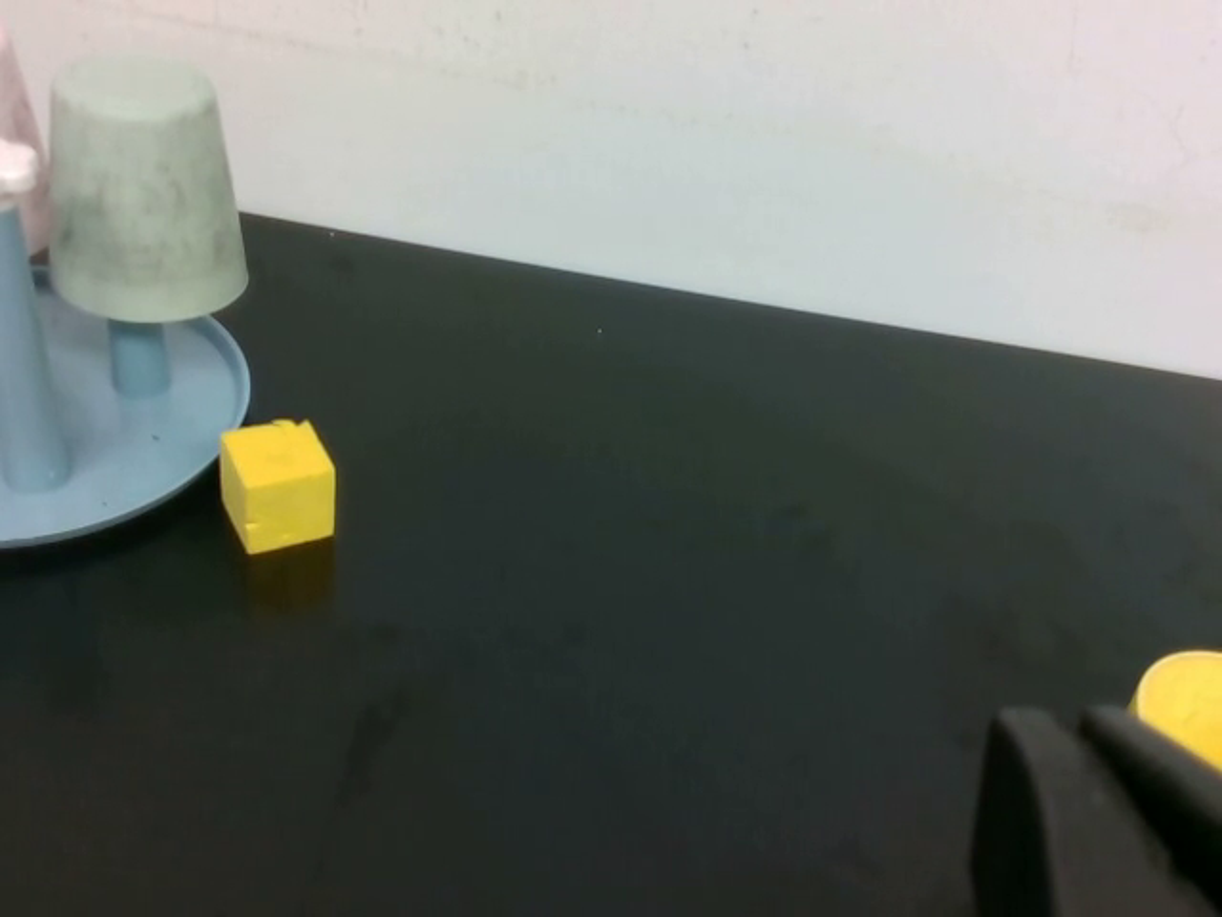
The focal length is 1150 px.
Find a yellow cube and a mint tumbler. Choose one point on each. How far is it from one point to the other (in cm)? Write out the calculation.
Yellow cube: at (277, 488), depth: about 36.2 cm
Mint tumbler: at (144, 188), depth: about 35.0 cm
Offset across the image: about 9.8 cm
Depth offset = 36.2 - 35.0 = 1.2 cm
Total distance = sqrt(offset across the image^2 + depth offset^2) = sqrt(9.8^2 + 1.2^2) = 9.9 cm
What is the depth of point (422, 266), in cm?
52.2
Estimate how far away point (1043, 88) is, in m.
0.491
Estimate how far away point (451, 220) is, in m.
0.534
